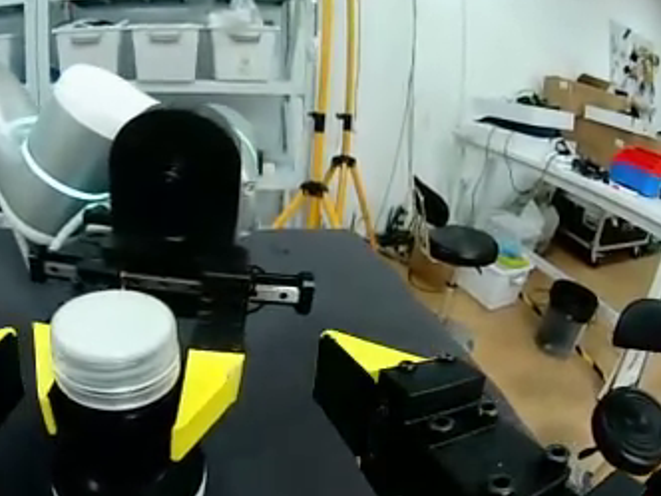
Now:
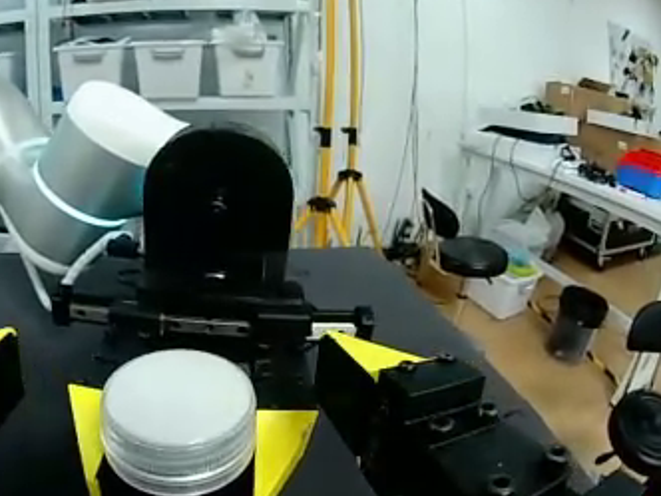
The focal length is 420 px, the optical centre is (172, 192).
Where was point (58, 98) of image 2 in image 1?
[55, 79]
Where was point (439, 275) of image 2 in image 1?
[430, 263]
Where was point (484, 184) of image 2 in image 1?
[479, 175]
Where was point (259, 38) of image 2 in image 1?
[256, 24]
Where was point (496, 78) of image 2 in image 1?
[494, 70]
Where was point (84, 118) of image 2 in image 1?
[69, 99]
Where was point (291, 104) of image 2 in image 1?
[287, 89]
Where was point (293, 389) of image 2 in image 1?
[229, 336]
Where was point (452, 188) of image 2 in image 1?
[447, 177]
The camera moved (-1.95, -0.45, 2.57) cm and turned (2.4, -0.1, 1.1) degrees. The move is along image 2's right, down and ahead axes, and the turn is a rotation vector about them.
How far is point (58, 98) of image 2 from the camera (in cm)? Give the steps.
Match in image 1: (55, 79)
Lens distortion: small
Without the rotation = (55, 79) rotated by (-2.4, 0.1, -1.1) degrees = (55, 100)
Shift in x = 55 - 58 = -3 px, too small to triangulate
Depth ≈ 174.7 cm
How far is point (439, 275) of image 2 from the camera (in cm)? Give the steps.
Match in image 1: (430, 263)
Lens distortion: too large to triangulate
Depth ≈ 182.1 cm
